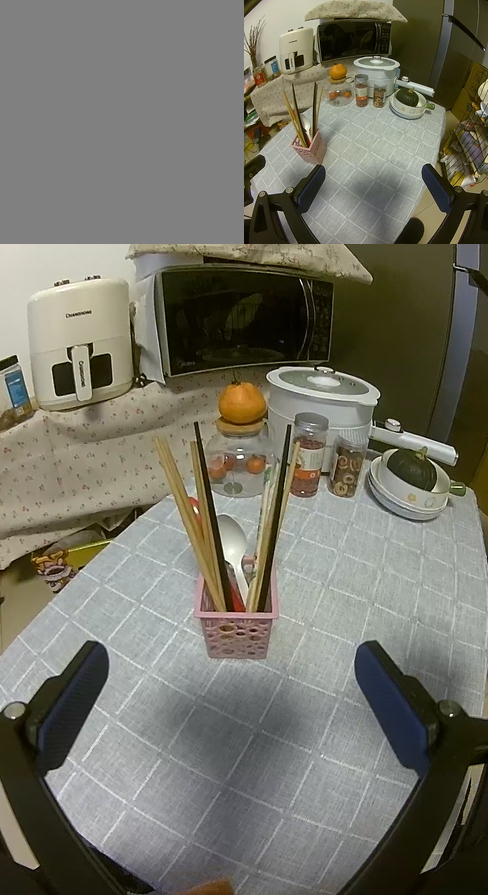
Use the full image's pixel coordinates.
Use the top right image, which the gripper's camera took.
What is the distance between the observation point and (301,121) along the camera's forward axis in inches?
12.01

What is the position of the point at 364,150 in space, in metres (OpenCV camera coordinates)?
(-0.005, 0.096, 0.381)

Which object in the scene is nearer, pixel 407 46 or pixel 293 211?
pixel 293 211

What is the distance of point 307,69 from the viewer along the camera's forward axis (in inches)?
24.30

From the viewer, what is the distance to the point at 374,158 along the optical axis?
1.177 ft

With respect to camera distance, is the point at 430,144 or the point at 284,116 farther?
the point at 284,116

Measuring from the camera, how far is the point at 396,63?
0.528m

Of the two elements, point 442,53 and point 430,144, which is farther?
point 442,53

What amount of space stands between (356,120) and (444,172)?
58.3 cm

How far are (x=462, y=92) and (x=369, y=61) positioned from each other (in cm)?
88.2

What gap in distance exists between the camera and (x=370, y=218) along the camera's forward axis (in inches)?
8.83

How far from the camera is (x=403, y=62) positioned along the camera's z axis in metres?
0.824

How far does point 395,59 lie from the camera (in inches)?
35.37

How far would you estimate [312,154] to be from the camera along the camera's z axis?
11.24 inches

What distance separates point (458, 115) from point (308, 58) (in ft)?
4.360

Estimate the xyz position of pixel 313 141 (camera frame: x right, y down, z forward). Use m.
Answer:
(-0.141, 0.050, 0.287)

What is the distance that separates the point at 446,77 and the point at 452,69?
9.1cm
